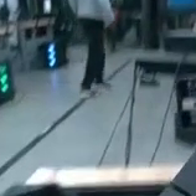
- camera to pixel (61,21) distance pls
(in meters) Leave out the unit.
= 5.90
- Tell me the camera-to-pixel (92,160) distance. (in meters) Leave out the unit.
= 3.05
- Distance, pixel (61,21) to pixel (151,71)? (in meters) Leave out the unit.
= 4.83
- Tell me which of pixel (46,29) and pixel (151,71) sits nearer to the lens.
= pixel (151,71)
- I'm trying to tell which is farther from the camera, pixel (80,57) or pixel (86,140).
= pixel (80,57)
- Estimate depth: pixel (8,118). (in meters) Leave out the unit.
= 4.39
